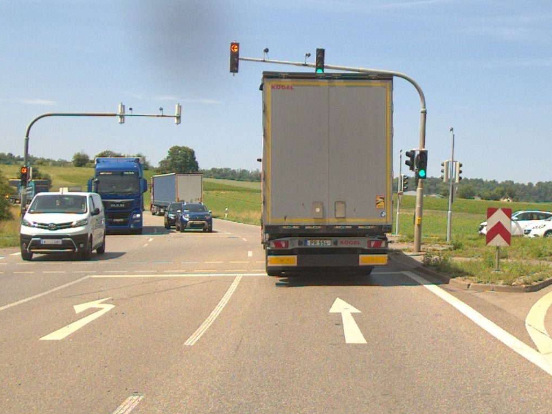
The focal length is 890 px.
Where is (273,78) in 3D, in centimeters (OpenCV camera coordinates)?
(-5, -230, 1675)

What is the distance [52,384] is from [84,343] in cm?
235

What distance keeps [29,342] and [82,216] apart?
1630 cm

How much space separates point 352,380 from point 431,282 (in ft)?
33.1

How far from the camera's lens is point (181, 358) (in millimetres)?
9020

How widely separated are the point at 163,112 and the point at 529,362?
3512 centimetres

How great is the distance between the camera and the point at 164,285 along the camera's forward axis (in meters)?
17.5

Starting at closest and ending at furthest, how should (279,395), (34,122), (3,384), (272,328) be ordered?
(279,395) → (3,384) → (272,328) → (34,122)

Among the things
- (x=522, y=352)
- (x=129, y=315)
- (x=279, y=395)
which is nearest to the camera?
(x=279, y=395)

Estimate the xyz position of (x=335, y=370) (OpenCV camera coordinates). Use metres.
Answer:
(0.57, 1.50, 8.48)

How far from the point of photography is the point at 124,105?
43.0 meters

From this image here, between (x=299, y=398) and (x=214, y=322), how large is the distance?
15.8 ft

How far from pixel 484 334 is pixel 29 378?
18.5 ft

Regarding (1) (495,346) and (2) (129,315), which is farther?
(2) (129,315)

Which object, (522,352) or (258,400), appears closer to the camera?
(258,400)

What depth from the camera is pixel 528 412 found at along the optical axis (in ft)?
22.0

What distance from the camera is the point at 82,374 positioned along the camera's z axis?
8197 mm

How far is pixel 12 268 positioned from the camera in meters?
22.3

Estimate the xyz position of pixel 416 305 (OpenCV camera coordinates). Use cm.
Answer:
(225, 150, 1398)

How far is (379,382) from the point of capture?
781 centimetres

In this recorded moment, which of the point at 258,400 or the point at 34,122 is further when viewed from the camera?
the point at 34,122

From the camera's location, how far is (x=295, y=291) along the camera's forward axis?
53.9ft

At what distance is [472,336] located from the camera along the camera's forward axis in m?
10.8
